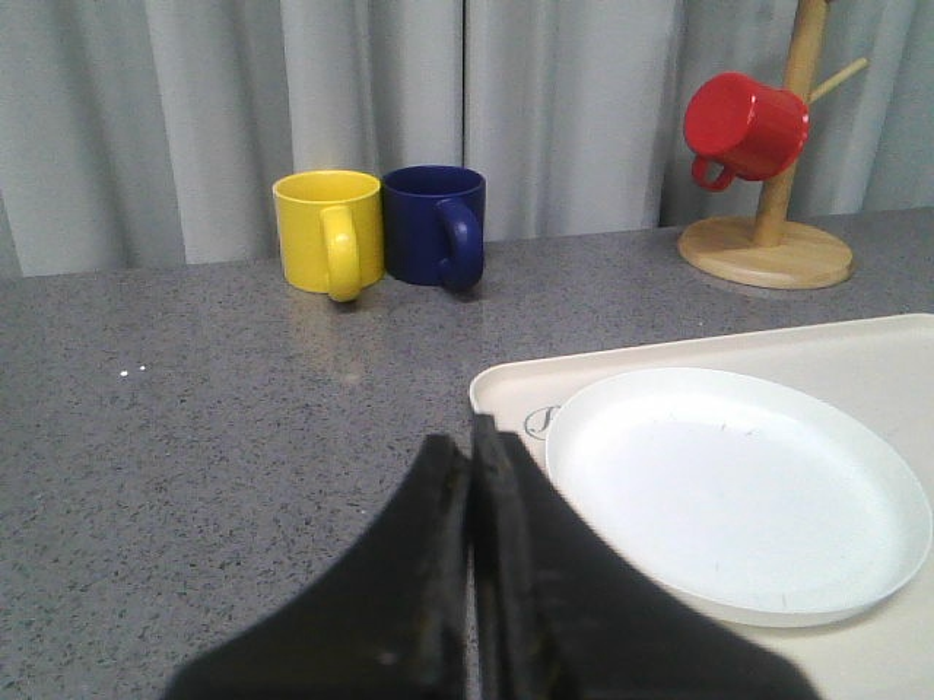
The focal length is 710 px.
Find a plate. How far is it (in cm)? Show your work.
Location: (750, 496)
Endpoints: (586, 388), (893, 593)
Span in pixels = √((893 − 586)² + (593 − 388)²) = 369 px
Actual span ≈ 18.1 cm
Depth = focal length × actual span / span in pixels = 710 × 18.1 / 369 = 34.8 cm
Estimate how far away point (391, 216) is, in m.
0.59
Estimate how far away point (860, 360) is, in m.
0.49
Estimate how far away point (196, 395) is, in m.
0.46
